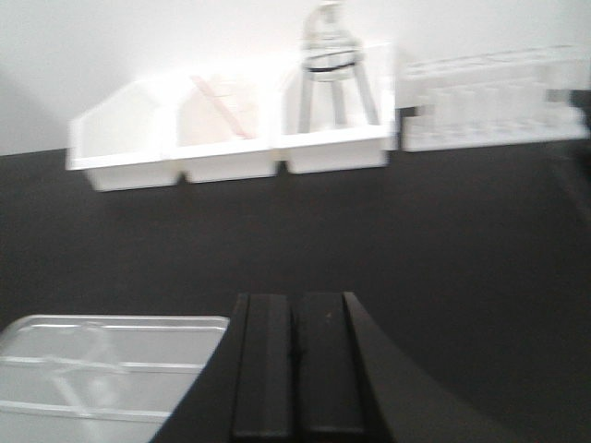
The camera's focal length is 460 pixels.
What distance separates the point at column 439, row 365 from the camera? It's roughly 34 centimeters from the lens.
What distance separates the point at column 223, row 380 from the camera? It's roughly 8 centimeters from the lens.
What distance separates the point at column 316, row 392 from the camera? It's roughly 8 centimeters from the lens.
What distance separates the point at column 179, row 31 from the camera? It's roughly 78 centimeters from the lens.
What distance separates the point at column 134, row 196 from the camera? It's roughly 69 centimeters from the lens.
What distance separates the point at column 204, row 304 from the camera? It's roughly 44 centimeters from the lens.
